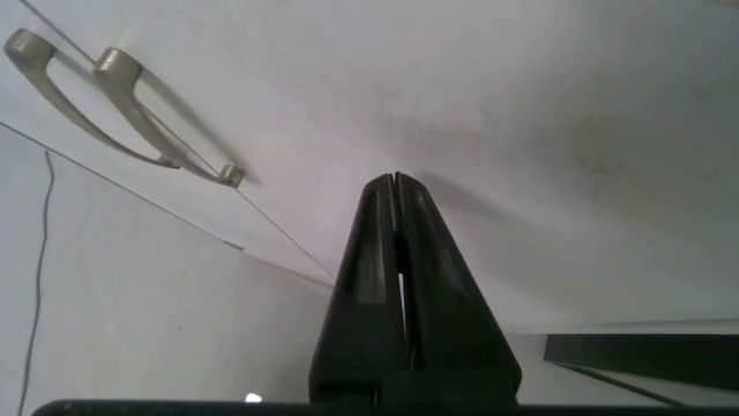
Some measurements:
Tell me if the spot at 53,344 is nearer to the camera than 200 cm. Yes.
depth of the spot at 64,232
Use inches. 41.4 in.
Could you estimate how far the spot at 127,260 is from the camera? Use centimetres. 100.1 cm.
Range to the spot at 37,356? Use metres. 0.951 m.
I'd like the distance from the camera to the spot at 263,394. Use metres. 0.868 m.
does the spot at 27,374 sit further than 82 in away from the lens No.
